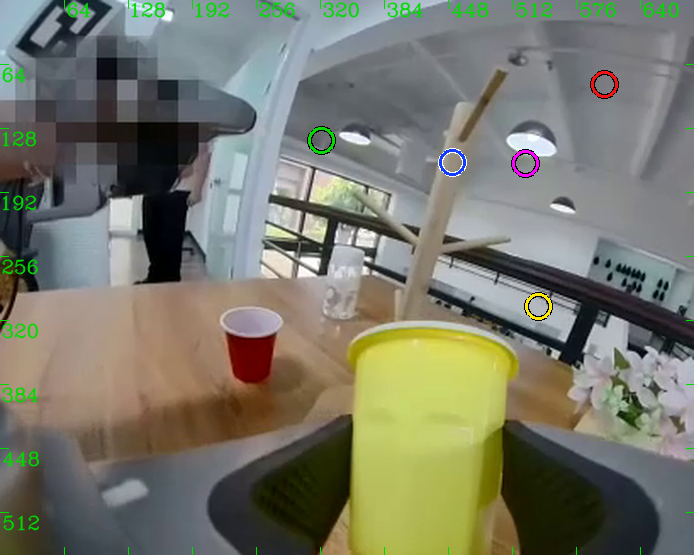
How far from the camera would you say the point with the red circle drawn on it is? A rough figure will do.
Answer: 179 cm
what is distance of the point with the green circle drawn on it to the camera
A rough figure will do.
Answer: 484 cm
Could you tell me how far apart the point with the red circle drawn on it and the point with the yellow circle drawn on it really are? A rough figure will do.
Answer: 499 cm
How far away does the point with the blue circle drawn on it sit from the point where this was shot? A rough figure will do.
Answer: 18 cm
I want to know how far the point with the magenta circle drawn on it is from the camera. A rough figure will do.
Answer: 511 cm
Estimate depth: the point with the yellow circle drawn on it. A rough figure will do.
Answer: 509 cm
